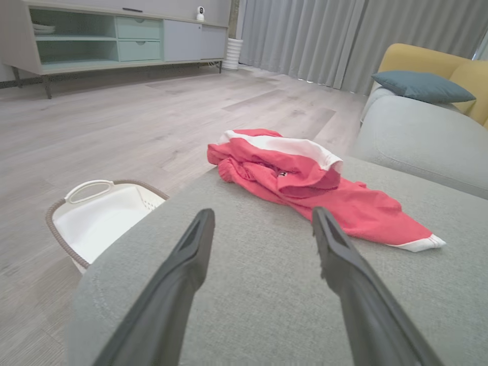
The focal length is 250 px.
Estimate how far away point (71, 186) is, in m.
0.849
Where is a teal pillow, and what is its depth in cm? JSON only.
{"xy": [423, 87], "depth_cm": 147.7}
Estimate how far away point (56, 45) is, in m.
1.483
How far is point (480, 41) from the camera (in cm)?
270.2
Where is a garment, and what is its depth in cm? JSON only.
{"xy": [285, 168], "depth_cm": 34.2}
